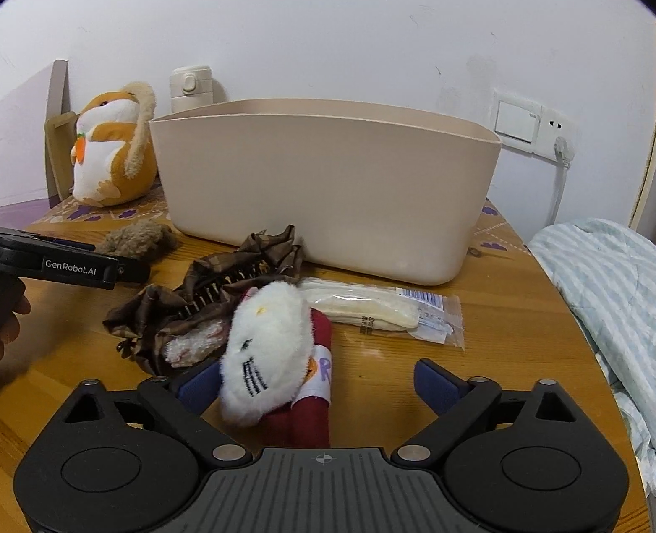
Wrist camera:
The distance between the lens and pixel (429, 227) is 199 millimeters.
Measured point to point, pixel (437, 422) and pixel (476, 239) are 297 millimeters apart.
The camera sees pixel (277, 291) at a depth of 145 millimeters.
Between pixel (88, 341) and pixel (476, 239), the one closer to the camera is pixel (88, 341).
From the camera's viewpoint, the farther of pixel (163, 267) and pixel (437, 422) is pixel (163, 267).
